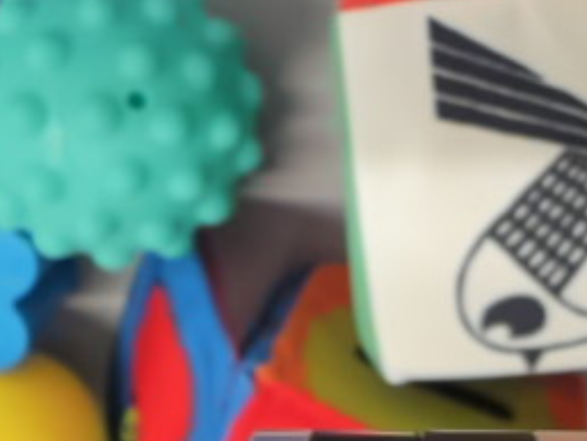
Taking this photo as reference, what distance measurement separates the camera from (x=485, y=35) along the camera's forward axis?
20.7 cm

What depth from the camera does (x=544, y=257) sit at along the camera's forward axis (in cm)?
21.9

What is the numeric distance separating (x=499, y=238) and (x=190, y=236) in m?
0.083

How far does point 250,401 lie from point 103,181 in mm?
54

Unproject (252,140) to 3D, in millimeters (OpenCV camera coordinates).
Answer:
(-9, -18, 264)

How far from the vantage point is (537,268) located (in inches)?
8.66

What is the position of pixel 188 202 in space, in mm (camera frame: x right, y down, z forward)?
(-22, -4, 251)

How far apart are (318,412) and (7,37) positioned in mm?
100

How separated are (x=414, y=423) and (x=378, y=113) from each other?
7.1cm

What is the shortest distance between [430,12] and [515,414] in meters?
0.103

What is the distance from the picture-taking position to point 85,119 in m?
0.238

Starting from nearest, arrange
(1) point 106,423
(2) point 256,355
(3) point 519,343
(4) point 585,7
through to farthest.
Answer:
(4) point 585,7 < (3) point 519,343 < (2) point 256,355 < (1) point 106,423

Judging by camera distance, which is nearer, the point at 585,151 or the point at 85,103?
the point at 585,151

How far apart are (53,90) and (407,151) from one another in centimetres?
7.5

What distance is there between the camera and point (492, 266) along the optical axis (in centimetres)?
22.1

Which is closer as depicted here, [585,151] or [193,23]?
[585,151]

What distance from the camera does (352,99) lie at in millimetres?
213

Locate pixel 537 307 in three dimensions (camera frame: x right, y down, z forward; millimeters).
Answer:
(48, 17, 223)

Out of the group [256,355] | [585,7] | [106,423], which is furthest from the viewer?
[106,423]

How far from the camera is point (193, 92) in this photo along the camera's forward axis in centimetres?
24.5

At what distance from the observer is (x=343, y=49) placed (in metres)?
0.211

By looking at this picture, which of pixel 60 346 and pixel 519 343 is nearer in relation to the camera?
pixel 519 343

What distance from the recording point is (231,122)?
0.825ft
